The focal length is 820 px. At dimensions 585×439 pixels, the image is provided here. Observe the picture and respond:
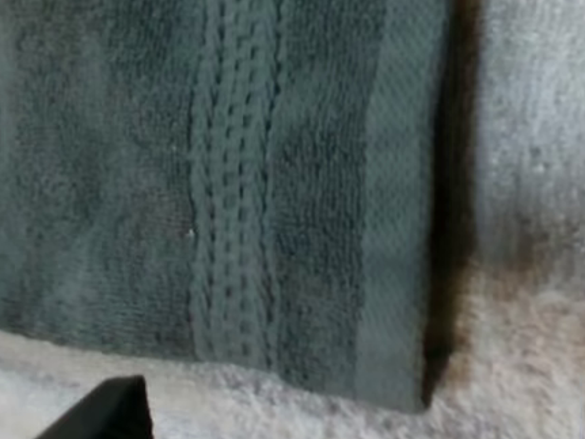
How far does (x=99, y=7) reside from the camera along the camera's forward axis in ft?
0.803

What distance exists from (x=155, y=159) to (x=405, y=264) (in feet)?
0.270

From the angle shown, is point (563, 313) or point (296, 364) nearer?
point (563, 313)

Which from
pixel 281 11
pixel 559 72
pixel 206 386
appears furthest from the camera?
pixel 206 386

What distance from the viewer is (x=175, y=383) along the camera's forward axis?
254 mm

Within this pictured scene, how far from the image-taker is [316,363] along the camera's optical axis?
0.209m

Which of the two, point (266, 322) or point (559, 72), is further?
point (266, 322)

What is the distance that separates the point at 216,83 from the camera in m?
0.218

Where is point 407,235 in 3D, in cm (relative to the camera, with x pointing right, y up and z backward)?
(2.6, -0.4, -18.7)

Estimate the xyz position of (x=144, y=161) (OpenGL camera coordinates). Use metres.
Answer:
(-0.042, 0.016, -0.236)

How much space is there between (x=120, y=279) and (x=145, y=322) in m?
0.016

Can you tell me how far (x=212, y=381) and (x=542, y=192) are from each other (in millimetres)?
115

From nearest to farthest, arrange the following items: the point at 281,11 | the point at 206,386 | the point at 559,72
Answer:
the point at 559,72 → the point at 281,11 → the point at 206,386

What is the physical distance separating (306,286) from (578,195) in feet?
0.227

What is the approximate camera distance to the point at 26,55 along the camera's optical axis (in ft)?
0.886

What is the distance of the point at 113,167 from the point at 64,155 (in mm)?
25

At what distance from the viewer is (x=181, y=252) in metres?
0.231

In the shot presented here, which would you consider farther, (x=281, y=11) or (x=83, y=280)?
(x=83, y=280)

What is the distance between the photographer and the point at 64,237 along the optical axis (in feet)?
0.871

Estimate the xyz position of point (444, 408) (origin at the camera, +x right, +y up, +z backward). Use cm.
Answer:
(3.6, -4.5, -19.6)

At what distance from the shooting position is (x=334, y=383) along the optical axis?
208mm

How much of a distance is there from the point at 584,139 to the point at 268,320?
0.295 ft

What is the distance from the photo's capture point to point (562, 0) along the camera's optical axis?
0.566 feet
